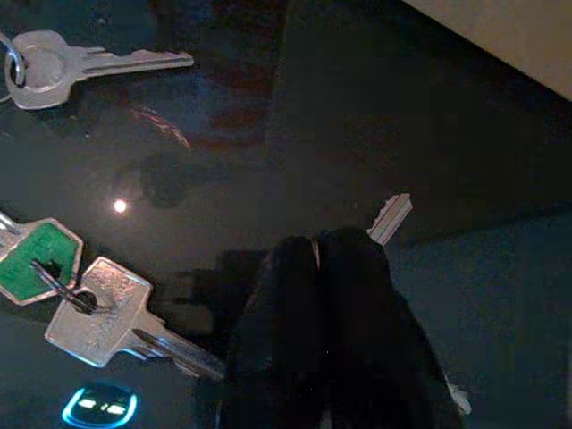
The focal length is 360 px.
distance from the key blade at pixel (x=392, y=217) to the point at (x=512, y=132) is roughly 5.8 cm
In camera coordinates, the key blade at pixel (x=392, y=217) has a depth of 12.3 cm.
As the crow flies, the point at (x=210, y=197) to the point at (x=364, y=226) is 5.2 cm.
